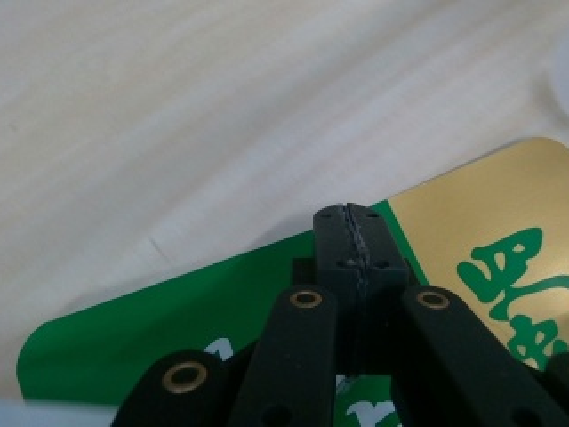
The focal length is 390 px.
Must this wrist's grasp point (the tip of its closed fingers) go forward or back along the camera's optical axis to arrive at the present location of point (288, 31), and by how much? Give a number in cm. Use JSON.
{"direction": "forward", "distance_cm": 2.7}

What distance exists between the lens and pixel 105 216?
0.121 m

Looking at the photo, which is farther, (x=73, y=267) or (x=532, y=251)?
(x=73, y=267)

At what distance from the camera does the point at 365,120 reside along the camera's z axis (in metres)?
0.126

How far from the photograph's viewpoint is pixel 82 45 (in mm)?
143

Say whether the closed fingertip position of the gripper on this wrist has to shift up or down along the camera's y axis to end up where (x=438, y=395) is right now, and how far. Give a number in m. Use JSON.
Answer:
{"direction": "down", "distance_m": 0.021}

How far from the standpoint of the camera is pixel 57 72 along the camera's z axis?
0.140m

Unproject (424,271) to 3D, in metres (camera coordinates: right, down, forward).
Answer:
(0.035, 0.015, 0.095)

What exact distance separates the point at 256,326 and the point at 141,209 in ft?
0.178

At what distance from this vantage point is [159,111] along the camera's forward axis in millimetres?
131

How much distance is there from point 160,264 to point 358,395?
6.5cm

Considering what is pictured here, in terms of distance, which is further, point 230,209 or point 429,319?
point 230,209

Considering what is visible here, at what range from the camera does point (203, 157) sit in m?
0.124

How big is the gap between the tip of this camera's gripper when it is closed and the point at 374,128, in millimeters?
38

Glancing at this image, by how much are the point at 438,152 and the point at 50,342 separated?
12.8 centimetres

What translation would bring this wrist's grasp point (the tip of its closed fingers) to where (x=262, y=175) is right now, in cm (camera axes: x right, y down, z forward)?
(-2.5, -1.8, 1.0)

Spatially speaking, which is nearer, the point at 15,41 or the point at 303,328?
the point at 303,328

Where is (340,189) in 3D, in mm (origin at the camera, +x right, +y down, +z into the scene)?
(18, -7, 119)

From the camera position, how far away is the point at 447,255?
0.096 meters

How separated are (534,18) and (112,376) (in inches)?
7.12

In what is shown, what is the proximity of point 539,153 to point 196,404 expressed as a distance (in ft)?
0.418

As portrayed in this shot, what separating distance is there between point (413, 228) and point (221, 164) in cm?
6.2

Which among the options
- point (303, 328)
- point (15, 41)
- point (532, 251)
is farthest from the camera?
point (15, 41)

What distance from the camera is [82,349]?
0.308 feet

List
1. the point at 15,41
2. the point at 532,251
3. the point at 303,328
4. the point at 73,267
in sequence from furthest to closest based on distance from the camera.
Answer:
the point at 15,41 > the point at 73,267 > the point at 532,251 > the point at 303,328

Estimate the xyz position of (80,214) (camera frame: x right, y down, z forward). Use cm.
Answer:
(-6.2, 0.0, 12.2)

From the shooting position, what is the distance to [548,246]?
94mm
